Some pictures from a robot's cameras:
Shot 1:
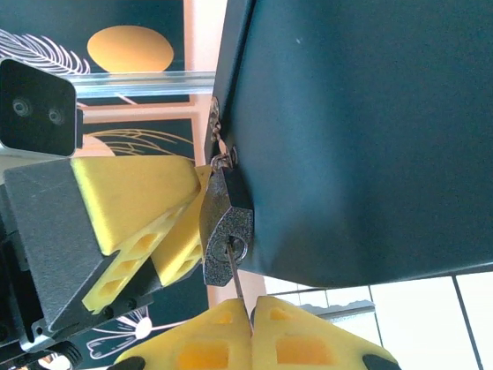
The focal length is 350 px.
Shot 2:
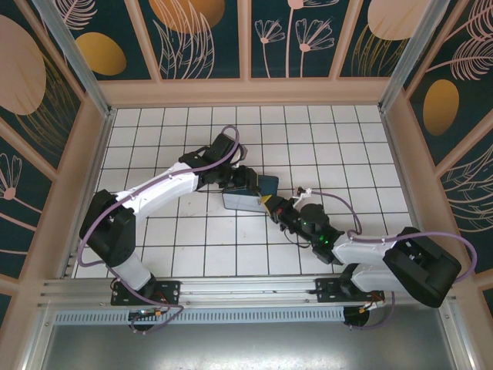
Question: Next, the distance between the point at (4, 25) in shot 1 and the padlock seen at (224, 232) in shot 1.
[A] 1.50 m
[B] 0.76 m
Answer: B

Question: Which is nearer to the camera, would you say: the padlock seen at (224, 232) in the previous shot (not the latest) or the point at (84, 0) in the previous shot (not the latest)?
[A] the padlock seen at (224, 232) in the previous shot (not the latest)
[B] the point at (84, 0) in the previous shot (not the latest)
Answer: A

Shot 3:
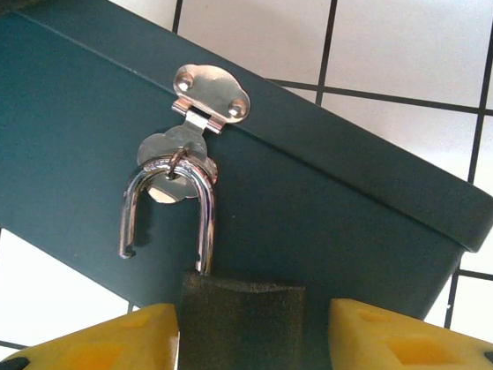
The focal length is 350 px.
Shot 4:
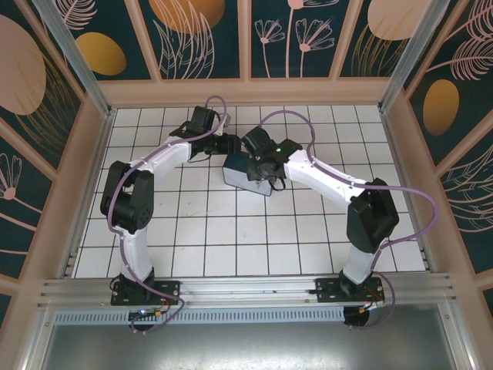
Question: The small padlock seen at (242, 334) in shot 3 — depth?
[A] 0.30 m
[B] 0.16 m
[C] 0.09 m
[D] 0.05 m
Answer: C

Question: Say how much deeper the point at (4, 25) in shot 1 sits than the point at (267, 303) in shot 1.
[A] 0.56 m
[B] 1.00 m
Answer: A

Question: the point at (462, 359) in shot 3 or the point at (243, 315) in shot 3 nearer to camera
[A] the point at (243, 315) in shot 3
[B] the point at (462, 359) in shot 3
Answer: B

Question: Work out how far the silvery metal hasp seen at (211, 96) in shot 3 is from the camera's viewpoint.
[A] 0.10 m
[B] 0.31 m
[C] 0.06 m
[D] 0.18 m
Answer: A

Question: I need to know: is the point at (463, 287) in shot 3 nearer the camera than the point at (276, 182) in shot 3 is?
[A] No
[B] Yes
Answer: A

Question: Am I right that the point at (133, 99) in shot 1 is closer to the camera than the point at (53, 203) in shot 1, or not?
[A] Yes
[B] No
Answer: B

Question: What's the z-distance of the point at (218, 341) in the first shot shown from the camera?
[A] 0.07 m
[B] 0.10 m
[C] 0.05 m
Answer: A

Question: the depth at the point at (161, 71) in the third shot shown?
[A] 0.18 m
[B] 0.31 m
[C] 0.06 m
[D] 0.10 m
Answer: D

